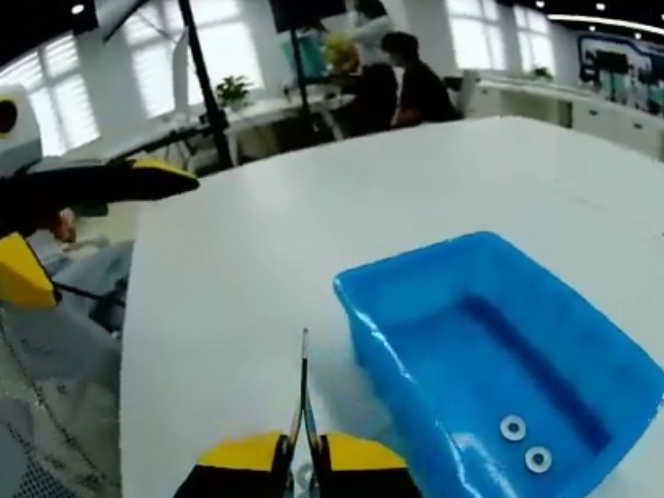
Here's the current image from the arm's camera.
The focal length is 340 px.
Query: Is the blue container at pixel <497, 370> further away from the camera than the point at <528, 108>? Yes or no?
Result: No
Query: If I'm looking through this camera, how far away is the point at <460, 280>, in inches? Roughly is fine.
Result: Approx. 9 in
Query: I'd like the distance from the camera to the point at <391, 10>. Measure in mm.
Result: Approx. 3239 mm
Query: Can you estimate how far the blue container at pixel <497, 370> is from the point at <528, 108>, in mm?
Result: Approx. 3350 mm
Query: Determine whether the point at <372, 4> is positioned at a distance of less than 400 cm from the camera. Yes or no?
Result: Yes
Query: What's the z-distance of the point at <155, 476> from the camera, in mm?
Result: Approx. 137 mm
